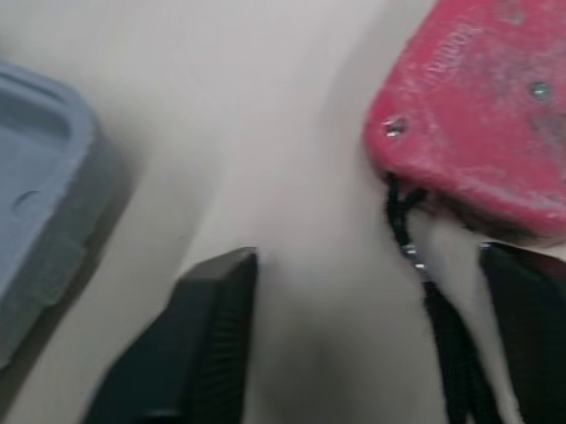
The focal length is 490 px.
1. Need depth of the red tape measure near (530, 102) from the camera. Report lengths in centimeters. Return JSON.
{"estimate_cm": 9.3}
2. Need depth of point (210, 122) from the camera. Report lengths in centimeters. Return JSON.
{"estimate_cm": 11.9}
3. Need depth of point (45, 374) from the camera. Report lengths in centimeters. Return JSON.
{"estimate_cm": 9.9}
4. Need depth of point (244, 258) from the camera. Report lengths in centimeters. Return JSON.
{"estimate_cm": 9.9}
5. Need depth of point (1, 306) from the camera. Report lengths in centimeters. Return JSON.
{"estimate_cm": 8.8}
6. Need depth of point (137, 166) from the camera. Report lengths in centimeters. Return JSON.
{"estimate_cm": 11.5}
